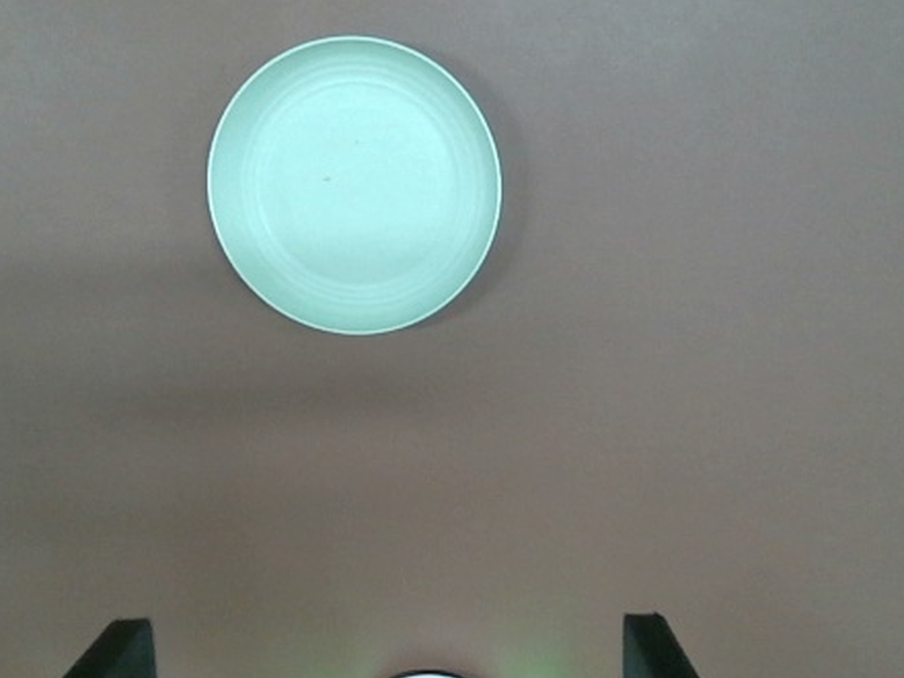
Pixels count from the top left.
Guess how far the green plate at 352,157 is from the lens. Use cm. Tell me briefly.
Along the camera's viewing axis, the green plate at 352,157 is 61.7 centimetres out.
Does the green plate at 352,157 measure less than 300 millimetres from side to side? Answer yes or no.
yes
